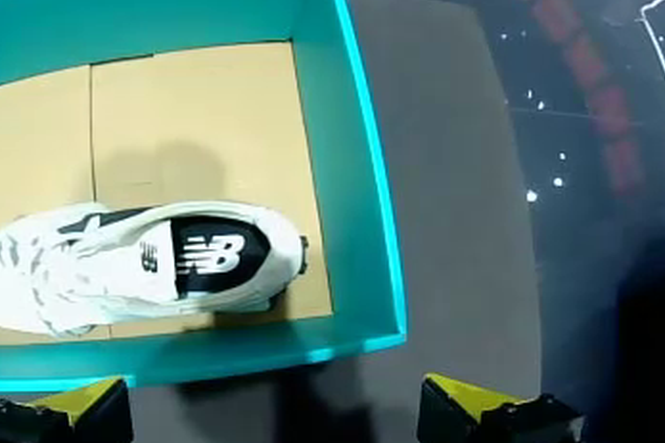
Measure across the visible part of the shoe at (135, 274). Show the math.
Actual span: about 7.5 cm
Edge pixels: (127, 211), (141, 318)
Apparent span = sqrt((141 - 127)^2 + (318 - 211)^2) = 108 px
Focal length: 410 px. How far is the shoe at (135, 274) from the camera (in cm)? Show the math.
Depth = focal length * actual span / apparent span = 410 * 7.5 / 108 = 28.5 cm
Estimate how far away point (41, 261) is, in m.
0.269
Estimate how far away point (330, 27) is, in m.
0.283
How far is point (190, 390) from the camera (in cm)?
35.7
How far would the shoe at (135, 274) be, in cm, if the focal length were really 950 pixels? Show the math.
Depth = focal length * actual span / apparent span = 950 * 7.5 / 108 = 66.0 cm
